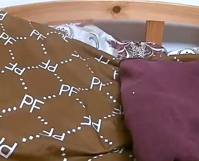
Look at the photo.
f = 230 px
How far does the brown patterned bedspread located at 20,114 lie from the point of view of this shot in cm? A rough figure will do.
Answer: 32 cm.
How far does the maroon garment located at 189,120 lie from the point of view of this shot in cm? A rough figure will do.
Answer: 26 cm.
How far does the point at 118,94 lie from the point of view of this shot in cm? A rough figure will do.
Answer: 42 cm.
